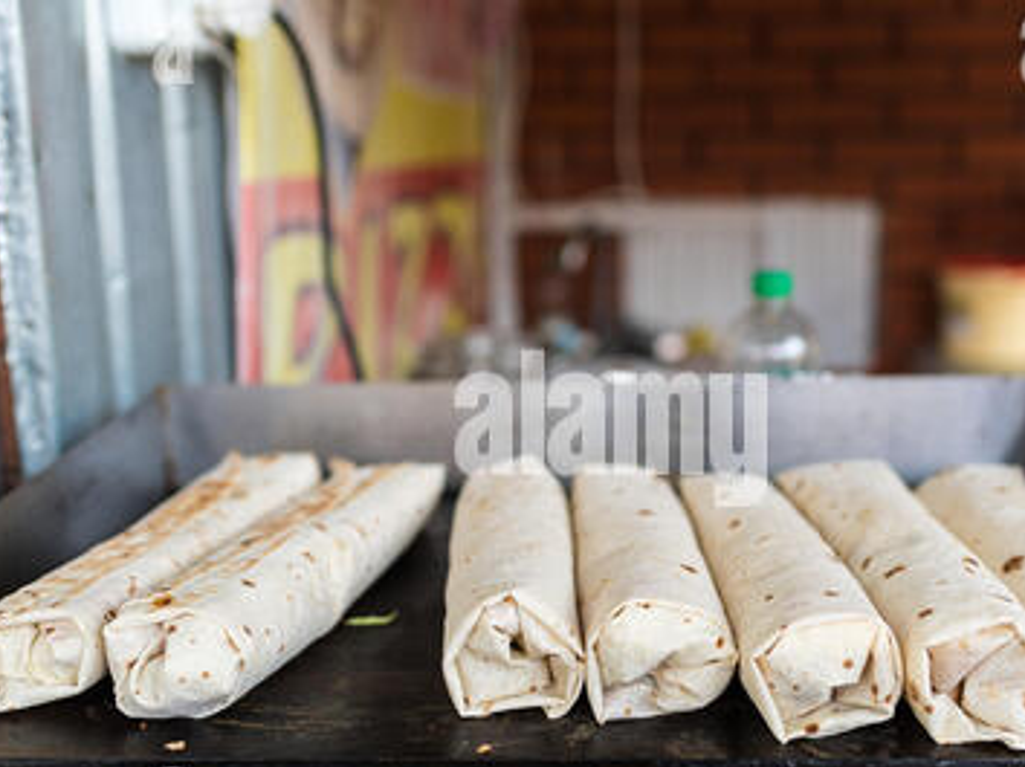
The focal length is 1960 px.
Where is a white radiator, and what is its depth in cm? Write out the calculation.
Location: (728, 256)
Opposite edges: (519, 224), (875, 282)
Apparent size = √((875 − 519)² + (282 − 224)²) = 361 px
Actual size ≈ 64.9 cm
Depth = focal length × actual size / apparent size = 1960 × 64.9 / 361 = 352.4 cm
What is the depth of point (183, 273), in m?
1.968
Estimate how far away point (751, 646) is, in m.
1.543
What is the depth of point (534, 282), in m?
3.574
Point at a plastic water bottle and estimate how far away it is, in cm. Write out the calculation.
Location: (771, 331)
Opposite edges: (771, 270), (771, 371)
Apparent size = 371 − 270 = 101 px
Actual size ≈ 11.6 cm
Depth = focal length × actual size / apparent size = 1960 × 11.6 / 101 = 225.1 cm
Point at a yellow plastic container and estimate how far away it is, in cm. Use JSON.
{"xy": [997, 316], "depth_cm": 318.1}
